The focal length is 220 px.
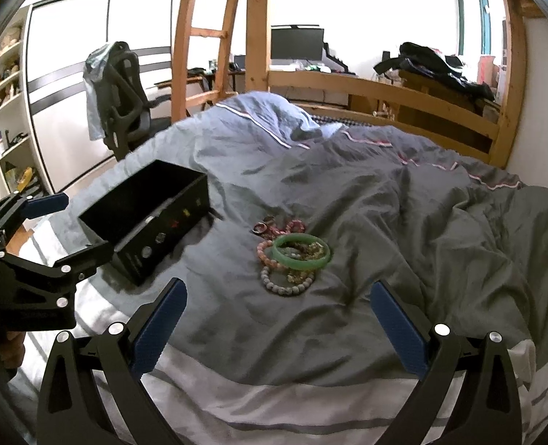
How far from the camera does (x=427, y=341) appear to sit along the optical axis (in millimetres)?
57

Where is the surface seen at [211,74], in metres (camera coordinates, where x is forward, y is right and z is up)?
(1.519, -0.531, 1.228)

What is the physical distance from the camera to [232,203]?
1.139 feet

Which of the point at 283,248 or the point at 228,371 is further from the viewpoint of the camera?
the point at 283,248

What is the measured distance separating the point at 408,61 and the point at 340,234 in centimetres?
83.7

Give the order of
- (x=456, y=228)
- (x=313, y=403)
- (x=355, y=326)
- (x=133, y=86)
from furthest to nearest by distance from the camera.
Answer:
(x=133, y=86) → (x=456, y=228) → (x=355, y=326) → (x=313, y=403)

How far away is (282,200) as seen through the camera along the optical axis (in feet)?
1.154

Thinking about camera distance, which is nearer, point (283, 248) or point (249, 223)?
point (283, 248)

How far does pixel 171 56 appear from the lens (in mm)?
1948

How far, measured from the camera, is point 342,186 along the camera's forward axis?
34.4 cm

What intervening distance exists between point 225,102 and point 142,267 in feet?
1.651

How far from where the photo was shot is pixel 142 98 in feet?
3.556

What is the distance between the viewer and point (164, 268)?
0.830ft

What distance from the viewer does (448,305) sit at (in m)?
0.184

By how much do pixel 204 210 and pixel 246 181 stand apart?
0.301 feet

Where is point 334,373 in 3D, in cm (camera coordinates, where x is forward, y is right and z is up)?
(15.7, 5.1, -13.0)

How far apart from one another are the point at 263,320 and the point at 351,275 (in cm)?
11.3

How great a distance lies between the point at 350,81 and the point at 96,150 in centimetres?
216.8

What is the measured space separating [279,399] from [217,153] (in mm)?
434

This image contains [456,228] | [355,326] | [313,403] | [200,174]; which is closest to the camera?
[313,403]

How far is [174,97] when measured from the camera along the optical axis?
2.023 ft

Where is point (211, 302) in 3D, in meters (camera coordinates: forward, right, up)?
(0.213, -0.064, -0.081)

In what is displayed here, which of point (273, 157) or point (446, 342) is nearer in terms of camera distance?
point (446, 342)
